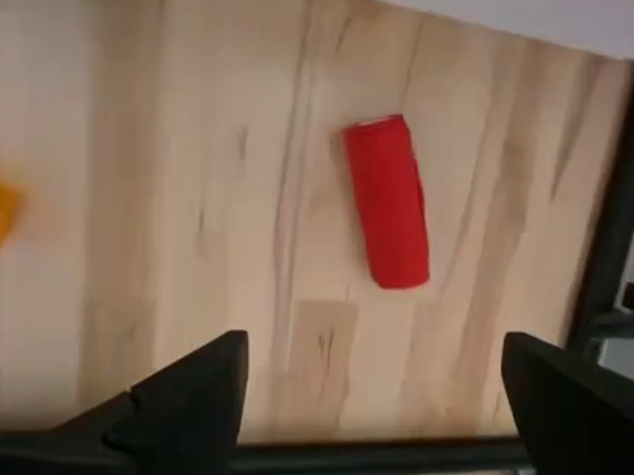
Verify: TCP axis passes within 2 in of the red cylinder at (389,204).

Yes.

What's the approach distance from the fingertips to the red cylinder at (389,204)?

Roughly 19.9 cm.

